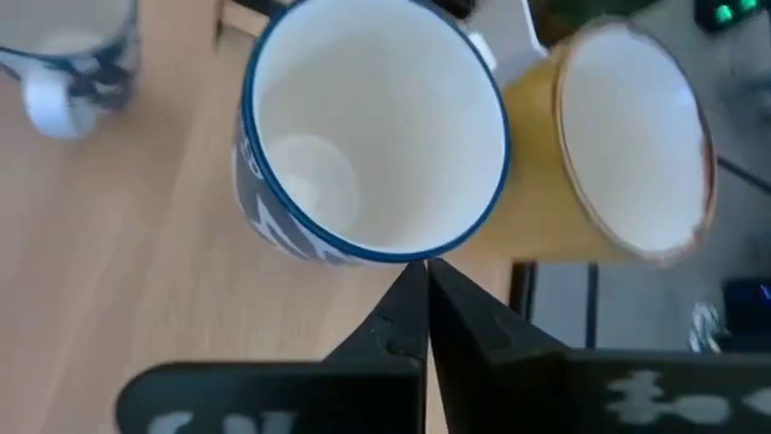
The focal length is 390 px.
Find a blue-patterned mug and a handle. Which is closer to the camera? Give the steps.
Blue-patterned mug: at (68, 37), depth: about 28.9 cm
Handle: at (63, 118), depth: about 20.7 cm
Compare the depths: 20.7 < 28.9
Closer to the camera: handle
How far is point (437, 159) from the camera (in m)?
0.151
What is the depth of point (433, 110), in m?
0.150
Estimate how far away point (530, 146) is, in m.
0.151
